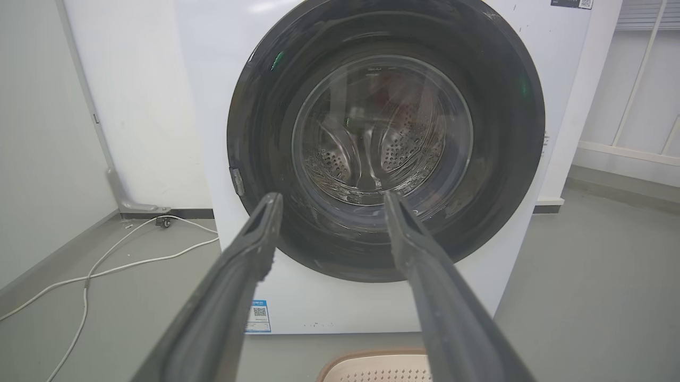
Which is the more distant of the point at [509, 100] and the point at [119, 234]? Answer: The point at [119, 234]
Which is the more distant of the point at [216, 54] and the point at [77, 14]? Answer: The point at [77, 14]
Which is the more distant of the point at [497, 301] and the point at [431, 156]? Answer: The point at [497, 301]
